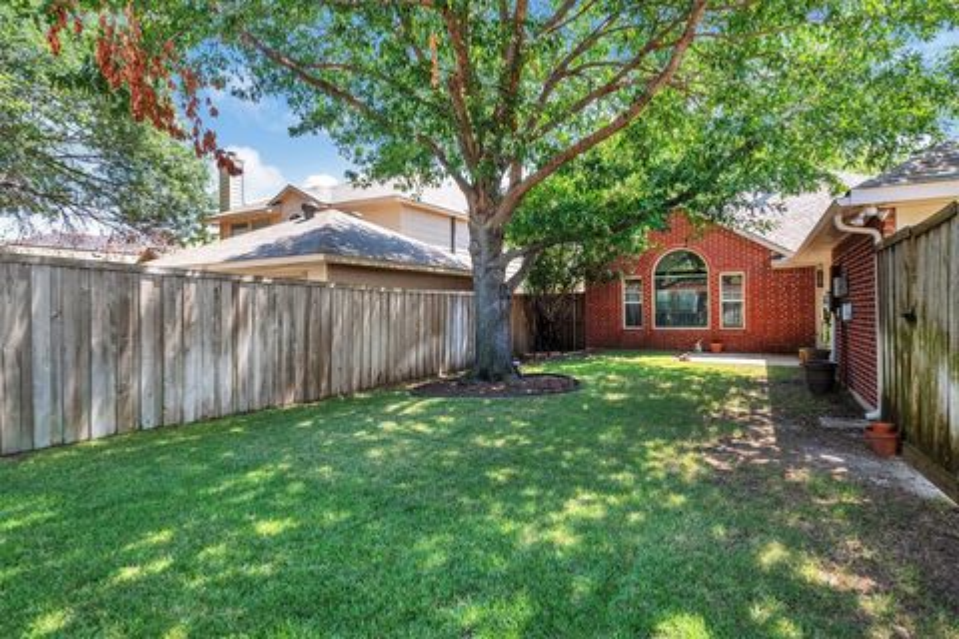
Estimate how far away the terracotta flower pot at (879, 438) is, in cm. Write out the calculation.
Opposite edges: (885, 422), (885, 457)
Real span ≈ 30.8 cm
Apparent span = 457 - 422 = 35 px
Focal length ≈ 570 px
Distance from the camera = focal length · real span / apparent span = 570 · 30.8 / 35 = 501.6 cm
